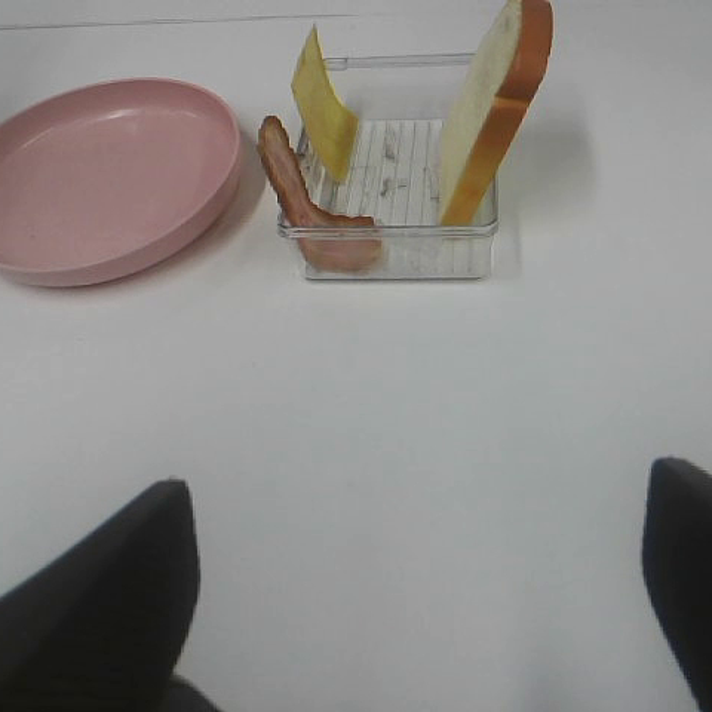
### Along the approach direction, how far must the gripper still advance to reach the crust near [513, 97]?
0.332 m.

### Align with the crust near [513, 97]: left or right?
Right.

### For the hand to aim right at the crust near [513, 97], up or down according to its camera?
Up.

